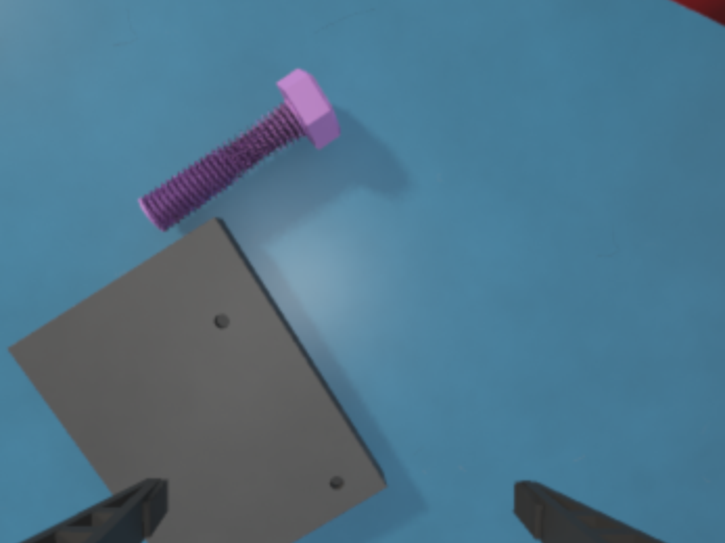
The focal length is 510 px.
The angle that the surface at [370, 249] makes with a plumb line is 90 deg.
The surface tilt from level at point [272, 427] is 0 deg.
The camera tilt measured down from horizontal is 85 deg.
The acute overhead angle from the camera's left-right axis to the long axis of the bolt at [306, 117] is 33 deg.
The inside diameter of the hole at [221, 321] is 0.007 m.
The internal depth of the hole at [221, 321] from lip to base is 0.007 m.
